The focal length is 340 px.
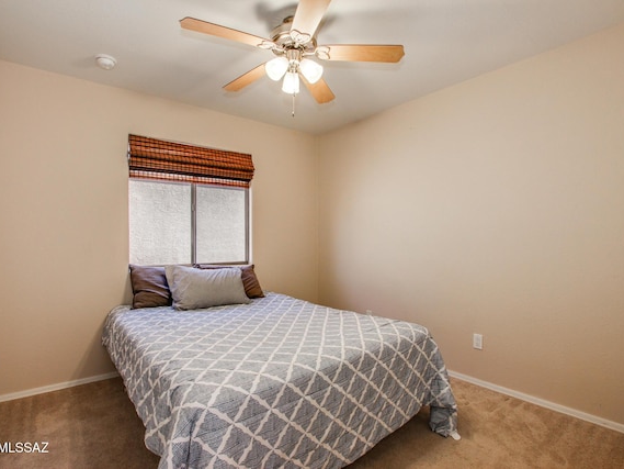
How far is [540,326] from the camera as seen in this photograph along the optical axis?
2384 millimetres

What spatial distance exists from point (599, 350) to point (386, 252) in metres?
1.68

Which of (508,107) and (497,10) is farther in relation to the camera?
(508,107)

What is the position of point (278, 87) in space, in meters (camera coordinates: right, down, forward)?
(-0.29, -1.23, 2.85)

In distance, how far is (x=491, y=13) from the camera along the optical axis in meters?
1.93

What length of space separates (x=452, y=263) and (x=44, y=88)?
3.42m

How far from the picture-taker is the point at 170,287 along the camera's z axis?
2742 millimetres

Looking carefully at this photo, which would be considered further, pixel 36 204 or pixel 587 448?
pixel 36 204

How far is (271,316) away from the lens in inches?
94.3

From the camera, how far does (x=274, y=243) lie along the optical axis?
3770 millimetres

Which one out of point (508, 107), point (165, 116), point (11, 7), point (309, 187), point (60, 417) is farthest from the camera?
point (309, 187)

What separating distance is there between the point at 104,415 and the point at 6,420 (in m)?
0.59

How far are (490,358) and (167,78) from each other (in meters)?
3.29

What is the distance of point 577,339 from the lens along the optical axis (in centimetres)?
223

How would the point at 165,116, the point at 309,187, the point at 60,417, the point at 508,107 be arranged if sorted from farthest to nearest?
the point at 309,187 → the point at 165,116 → the point at 508,107 → the point at 60,417

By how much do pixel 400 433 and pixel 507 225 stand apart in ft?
5.28

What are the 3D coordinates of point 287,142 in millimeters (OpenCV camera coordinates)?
(-279, -1051, 3893)

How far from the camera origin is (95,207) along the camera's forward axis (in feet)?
8.86

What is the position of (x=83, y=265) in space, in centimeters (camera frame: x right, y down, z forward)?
(-179, 24, 264)

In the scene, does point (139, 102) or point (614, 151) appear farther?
point (139, 102)

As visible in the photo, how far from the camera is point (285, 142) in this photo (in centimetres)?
387

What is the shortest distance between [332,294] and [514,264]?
196 centimetres

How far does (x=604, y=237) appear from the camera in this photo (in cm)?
212
